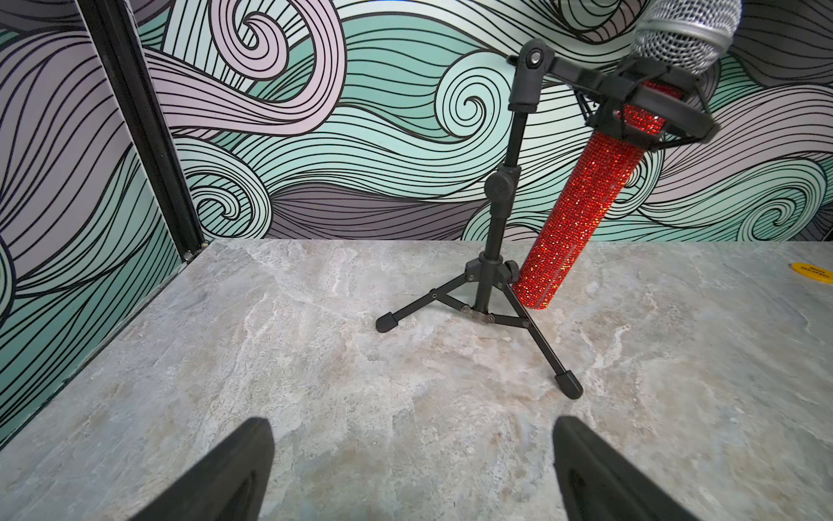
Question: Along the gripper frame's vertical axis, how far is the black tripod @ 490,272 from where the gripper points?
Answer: down: 4.3 cm

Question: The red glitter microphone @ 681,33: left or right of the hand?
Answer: right

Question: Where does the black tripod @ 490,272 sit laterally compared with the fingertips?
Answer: right: 7.5 cm

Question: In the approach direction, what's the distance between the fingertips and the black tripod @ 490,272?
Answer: 18.1 cm

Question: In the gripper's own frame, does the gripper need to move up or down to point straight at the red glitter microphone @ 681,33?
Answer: up

